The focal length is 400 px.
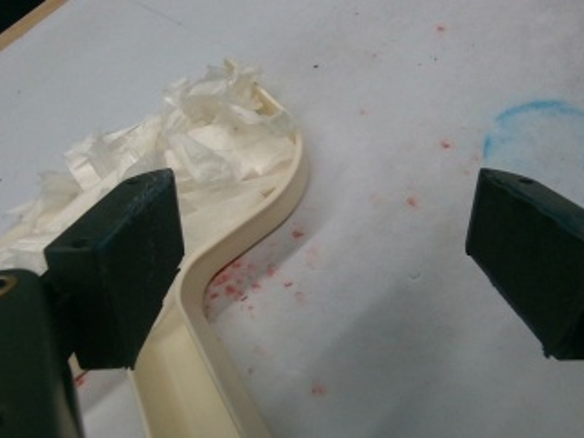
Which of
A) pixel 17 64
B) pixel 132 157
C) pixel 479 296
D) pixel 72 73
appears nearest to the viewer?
pixel 479 296

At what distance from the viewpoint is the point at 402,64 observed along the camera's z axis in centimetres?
18.6

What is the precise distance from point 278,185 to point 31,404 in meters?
0.121

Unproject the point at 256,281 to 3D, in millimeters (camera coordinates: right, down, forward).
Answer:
(-14, 24, 153)

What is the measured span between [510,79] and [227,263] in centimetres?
14.0

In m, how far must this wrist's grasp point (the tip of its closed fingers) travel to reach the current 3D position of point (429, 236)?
0.053

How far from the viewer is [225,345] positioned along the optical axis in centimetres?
14.3

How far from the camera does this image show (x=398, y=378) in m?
0.120

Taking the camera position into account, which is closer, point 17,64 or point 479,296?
point 479,296

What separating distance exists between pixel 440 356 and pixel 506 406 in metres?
0.021

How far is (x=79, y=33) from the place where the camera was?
308 millimetres

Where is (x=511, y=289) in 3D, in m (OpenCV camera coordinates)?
(0.050, 0.016, 0.088)

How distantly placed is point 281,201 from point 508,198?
0.084m

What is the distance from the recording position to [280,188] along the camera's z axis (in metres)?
0.150

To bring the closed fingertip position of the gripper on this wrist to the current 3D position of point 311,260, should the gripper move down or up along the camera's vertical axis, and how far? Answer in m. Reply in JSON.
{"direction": "down", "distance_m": 0.020}

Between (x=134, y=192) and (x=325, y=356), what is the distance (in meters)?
0.080

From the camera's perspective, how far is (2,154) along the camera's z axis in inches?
10.03

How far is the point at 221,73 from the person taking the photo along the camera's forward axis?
178 mm

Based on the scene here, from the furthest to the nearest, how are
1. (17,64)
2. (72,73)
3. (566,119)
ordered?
(17,64), (72,73), (566,119)

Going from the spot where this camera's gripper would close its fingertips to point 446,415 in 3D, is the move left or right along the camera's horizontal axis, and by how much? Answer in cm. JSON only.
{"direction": "right", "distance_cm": 3.6}

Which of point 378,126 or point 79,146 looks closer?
point 378,126

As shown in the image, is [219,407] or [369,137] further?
[369,137]

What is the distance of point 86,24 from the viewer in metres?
0.313

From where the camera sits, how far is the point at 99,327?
0.074 m

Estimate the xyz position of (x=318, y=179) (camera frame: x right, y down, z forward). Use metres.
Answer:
(0.011, -0.017, 0.168)

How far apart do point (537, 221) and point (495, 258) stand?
0.053ft

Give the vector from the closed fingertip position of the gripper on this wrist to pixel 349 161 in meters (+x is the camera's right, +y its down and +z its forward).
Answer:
(0.016, -0.020, 0.060)
